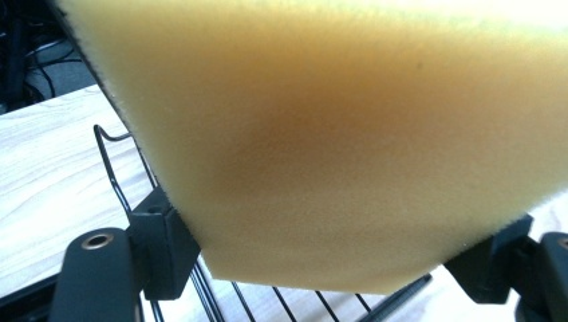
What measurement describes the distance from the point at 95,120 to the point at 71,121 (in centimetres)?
2.3

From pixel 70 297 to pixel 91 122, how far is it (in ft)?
0.898

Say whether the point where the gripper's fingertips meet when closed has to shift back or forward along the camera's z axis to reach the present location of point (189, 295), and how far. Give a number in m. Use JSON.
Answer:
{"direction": "forward", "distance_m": 0.073}

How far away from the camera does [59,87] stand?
124.8 cm

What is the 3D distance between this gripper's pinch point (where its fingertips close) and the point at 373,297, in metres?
0.117

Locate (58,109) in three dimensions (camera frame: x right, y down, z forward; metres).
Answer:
(-0.221, -0.051, 0.282)

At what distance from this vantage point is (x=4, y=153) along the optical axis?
25.2cm

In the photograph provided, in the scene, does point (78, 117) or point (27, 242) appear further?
point (78, 117)

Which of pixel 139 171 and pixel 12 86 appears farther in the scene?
pixel 12 86

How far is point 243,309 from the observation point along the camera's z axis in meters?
0.182

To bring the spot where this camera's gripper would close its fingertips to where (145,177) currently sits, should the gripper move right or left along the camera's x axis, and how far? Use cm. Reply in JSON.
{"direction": "left", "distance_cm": 12.3}

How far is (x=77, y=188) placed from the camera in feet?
0.762

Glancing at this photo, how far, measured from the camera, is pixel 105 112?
28.1 centimetres

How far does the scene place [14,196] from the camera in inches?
8.98

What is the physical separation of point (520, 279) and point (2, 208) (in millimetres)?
312

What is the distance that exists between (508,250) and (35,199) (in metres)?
0.295

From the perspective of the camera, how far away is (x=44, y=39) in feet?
4.676

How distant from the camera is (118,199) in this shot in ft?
0.742

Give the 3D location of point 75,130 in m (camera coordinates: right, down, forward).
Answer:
(-0.193, -0.028, 0.267)

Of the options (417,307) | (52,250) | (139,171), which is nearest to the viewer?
(417,307)

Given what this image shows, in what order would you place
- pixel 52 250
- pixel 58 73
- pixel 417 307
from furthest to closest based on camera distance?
1. pixel 58 73
2. pixel 52 250
3. pixel 417 307

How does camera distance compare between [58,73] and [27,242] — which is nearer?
[27,242]

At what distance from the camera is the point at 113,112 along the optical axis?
28.1 centimetres

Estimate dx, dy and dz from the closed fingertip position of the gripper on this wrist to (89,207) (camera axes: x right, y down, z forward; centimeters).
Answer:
(-16.0, 2.8, 10.9)

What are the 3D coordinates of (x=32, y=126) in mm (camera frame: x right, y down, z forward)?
(-235, -32, 270)

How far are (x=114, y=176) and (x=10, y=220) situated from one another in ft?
0.250

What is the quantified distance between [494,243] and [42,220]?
0.904 ft
